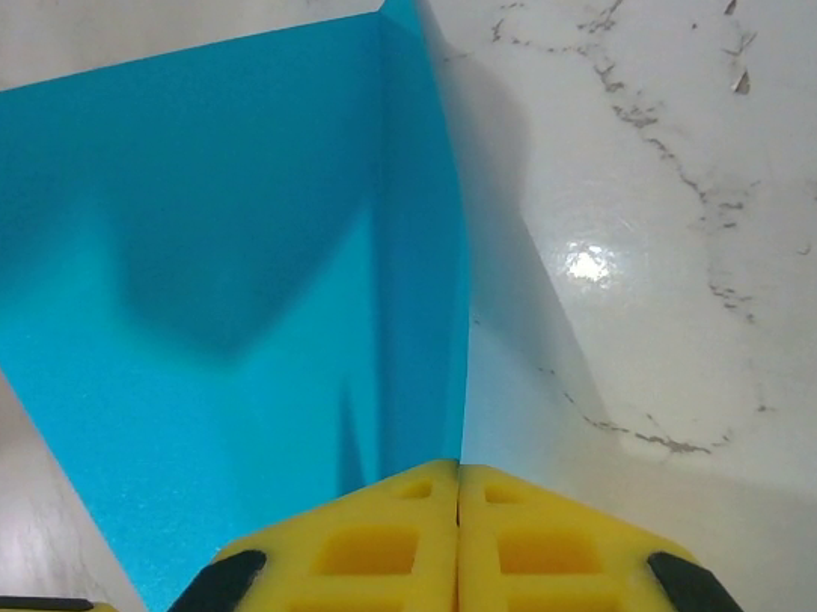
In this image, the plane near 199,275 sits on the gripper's left.
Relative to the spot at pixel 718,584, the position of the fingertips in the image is higher.
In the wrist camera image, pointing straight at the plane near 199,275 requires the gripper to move up.
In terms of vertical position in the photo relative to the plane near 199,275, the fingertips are further down.
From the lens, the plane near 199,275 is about 4 inches away.
